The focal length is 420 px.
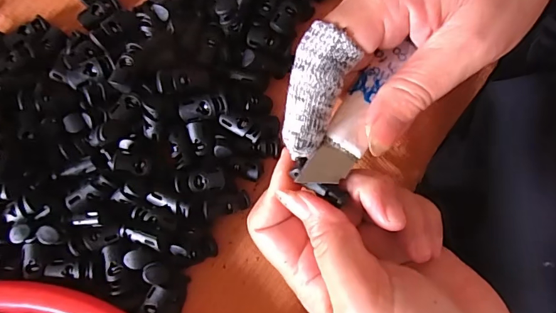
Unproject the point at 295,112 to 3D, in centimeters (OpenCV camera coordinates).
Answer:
(0.7, -1.7, 16.9)

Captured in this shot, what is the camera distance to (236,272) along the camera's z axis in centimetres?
25.0

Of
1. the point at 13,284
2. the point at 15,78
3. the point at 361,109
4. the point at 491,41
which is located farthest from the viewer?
the point at 15,78

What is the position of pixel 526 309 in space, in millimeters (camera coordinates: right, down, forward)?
(157, 96, 245)

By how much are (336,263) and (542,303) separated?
0.161m

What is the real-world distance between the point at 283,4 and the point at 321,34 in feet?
0.363

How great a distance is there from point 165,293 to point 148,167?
0.230ft

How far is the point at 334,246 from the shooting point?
16.6 cm

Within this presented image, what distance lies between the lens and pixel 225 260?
251mm

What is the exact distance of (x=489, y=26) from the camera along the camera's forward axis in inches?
6.06

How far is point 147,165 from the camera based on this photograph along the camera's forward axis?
24.5cm

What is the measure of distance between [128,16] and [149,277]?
152 mm

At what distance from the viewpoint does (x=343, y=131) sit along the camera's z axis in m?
0.175

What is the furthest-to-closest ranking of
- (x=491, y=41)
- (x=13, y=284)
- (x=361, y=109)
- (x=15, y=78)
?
(x=15, y=78) > (x=13, y=284) > (x=361, y=109) > (x=491, y=41)

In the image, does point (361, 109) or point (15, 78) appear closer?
point (361, 109)

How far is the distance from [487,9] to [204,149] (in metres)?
0.163

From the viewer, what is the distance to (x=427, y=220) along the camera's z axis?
0.181 m

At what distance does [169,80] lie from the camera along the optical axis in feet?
0.791

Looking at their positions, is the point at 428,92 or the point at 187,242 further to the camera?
the point at 187,242

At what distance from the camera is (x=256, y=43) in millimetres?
258

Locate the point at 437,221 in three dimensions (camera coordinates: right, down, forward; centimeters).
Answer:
(7.5, 3.0, 18.7)

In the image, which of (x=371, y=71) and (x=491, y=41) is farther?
(x=371, y=71)
